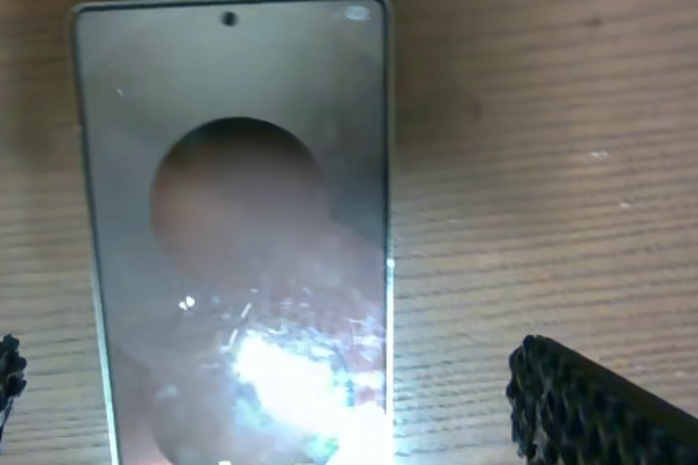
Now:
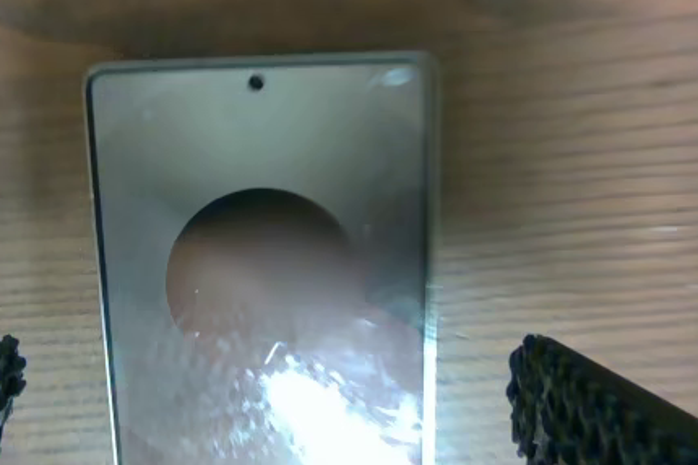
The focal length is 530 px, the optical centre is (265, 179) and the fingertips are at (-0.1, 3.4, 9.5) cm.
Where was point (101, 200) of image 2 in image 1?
[88, 132]
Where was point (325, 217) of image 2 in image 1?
[295, 143]
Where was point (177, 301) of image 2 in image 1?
[160, 224]
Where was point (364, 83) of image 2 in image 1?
[328, 19]
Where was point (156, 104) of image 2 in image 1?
[138, 39]
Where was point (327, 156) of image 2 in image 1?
[294, 87]
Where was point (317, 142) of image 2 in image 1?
[284, 72]
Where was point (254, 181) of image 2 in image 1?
[229, 110]
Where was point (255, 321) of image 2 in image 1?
[234, 249]
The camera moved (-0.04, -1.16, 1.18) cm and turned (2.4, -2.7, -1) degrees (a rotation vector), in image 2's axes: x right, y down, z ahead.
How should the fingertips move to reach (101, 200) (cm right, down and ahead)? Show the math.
In image 1: (88, 132)
Lens distortion: small
Without the rotation = (88, 132) rotated by (-2.4, 2.7, 1) degrees = (116, 152)
Shift in y = 152 - 200 = -48 px
Pixels from centre = 152 - 179 = -27 px
Depth = (focal length × move down - pixels from centre × move ahead) / shift = (530 × (-1.16) - (-27) × 1.18) / (-48) = (-614.8 - (-31.86)) / (-48) = -582.94 / (-48) = 12.1 cm
Right of the camera = (x - centre x) × depth / focal length = (101 - 265) × 12.1 / 530 = -3.7 cm
Down from the camera = (y - centre y) × depth / focal length = (200 - 179) × 12.1 / 530 = 0.5 cm
From the fingertips = (right, down, depth) - fingertips = (-3.7, 0.5, 12.1) - (-0.1, 3.4, 9.5) = (-3.6, -2.9, 2.6) cm
Would the fingertips close on that exact spot? no
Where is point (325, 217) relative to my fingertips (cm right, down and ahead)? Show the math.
In image 1: (295, 143)
Lens distortion: small
Without the rotation = (295, 143) rotated by (-2.4, 2.7, 1) degrees = (320, 166)
Shift in y = 166 - 217 = -51 px
Pixels from centre = 166 - 179 = -13 px
Depth = (focal length × move down - pixels from centre × move ahead) / shift = (530 × (-1.16) - (-13) × 1.18) / (-51) = (-614.8 - (-15.34)) / (-51) = -599.46 / (-51) = 11.8 cm
Right of the camera = (x - centre x) × depth / focal length = (325 - 265) × 11.8 / 530 = 1.3 cm
Down from the camera = (y - centre y) × depth / focal length = (217 - 179) × 11.8 / 530 = 0.8 cm
From the fingertips = (right, down, depth) - fingertips = (1.3, 0.8, 11.8) - (-0.1, 3.4, 9.5) = (1.4, -2.6, 2.3) cm
Would the fingertips close on that exact spot? no
